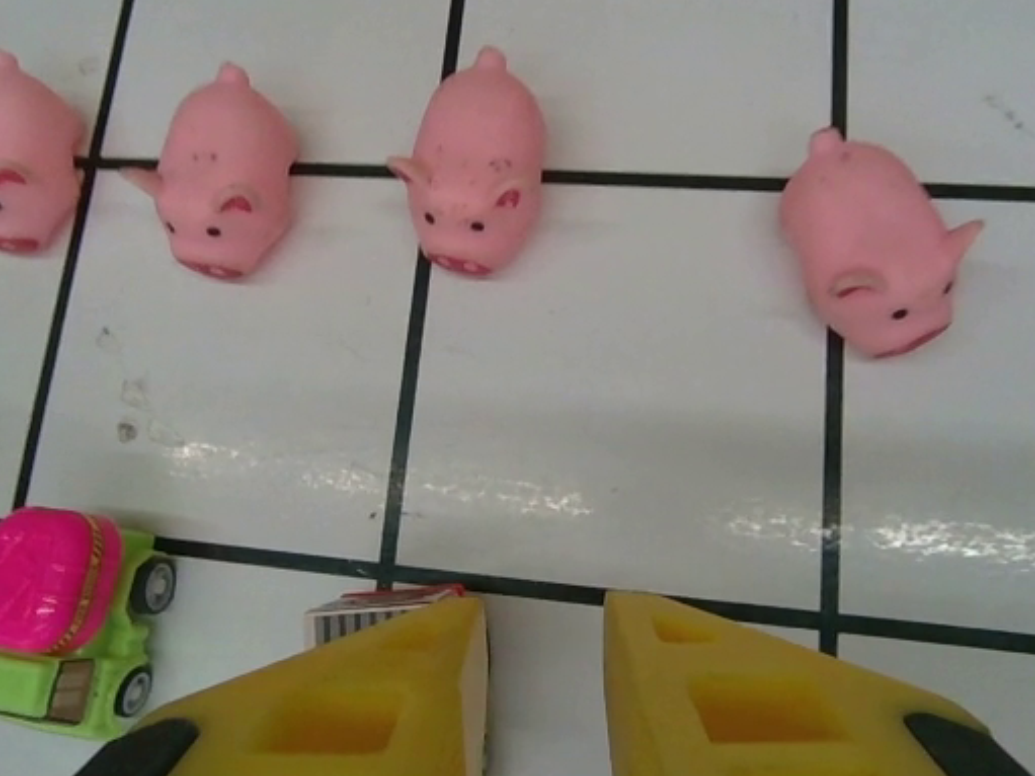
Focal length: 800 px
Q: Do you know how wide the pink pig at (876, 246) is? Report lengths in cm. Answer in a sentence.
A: It's about 4.3 cm across.
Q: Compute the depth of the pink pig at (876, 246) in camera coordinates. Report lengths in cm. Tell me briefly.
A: 16.2 cm.
